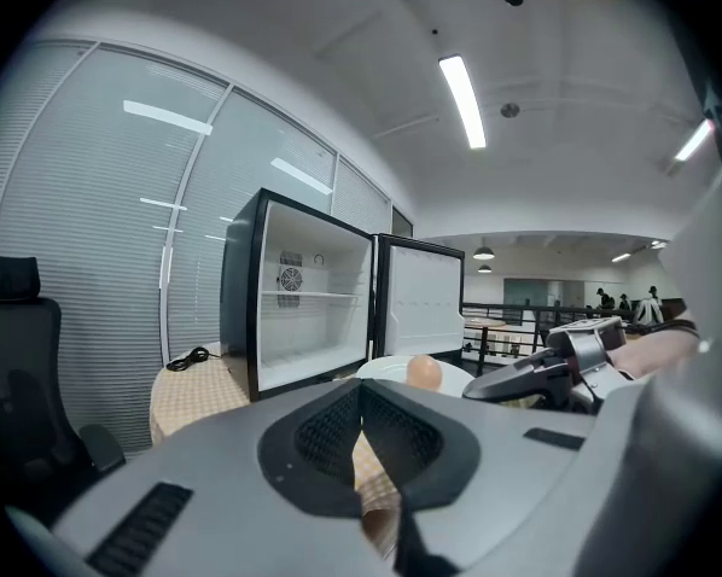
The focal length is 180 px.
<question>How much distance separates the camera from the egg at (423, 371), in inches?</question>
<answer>7.8 inches</answer>
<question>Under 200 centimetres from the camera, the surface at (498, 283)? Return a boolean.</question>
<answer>False</answer>
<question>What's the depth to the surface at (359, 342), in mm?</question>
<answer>635 millimetres</answer>
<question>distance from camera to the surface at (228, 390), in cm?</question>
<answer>36.9 centimetres</answer>
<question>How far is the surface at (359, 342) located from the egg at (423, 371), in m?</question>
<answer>0.454 metres</answer>
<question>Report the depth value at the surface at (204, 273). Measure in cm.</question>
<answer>78.5 centimetres</answer>
